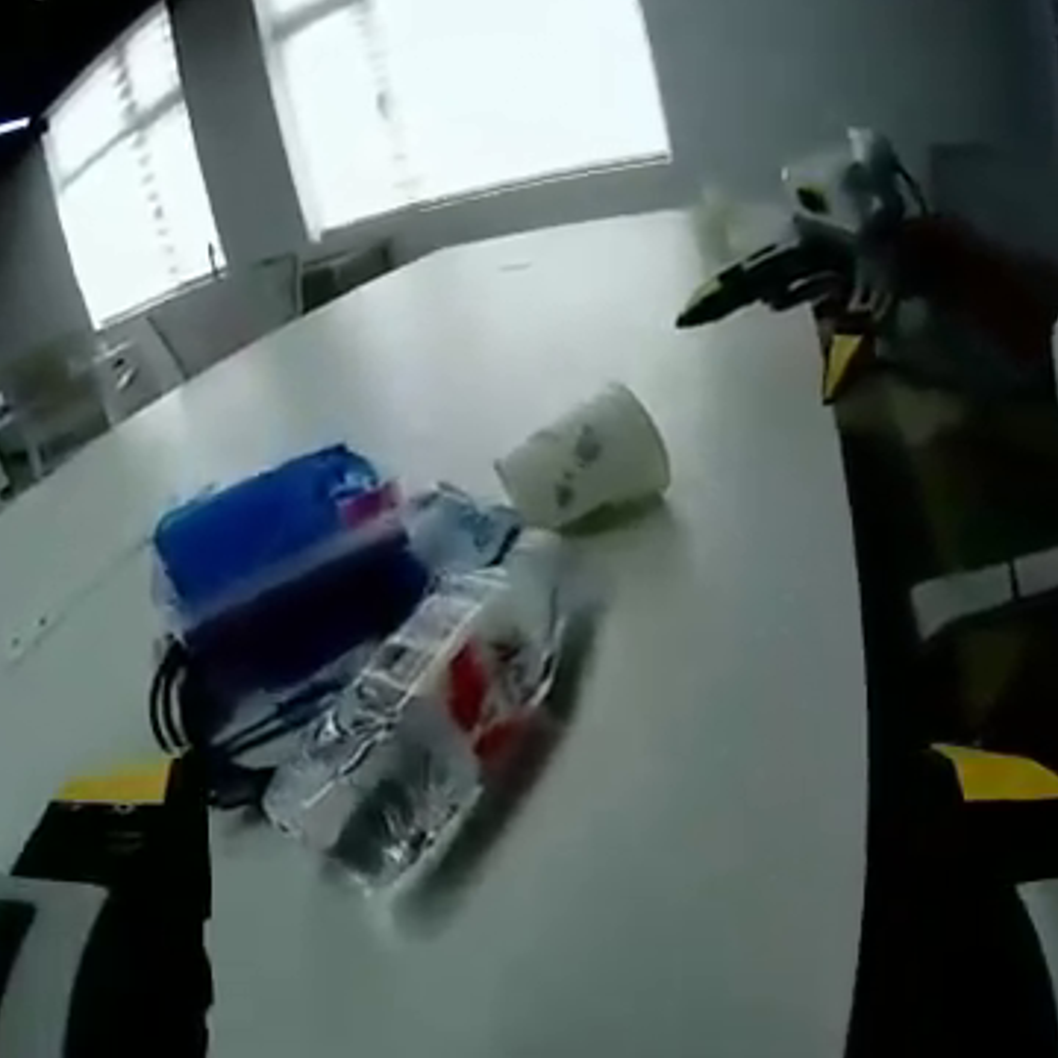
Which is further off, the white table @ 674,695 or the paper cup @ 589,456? the paper cup
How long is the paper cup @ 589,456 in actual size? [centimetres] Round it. roughly 9 centimetres
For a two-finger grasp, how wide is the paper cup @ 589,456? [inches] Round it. roughly 2 inches
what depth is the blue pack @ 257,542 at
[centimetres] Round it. roughly 29 centimetres
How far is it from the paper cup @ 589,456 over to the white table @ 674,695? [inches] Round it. roughly 6 inches
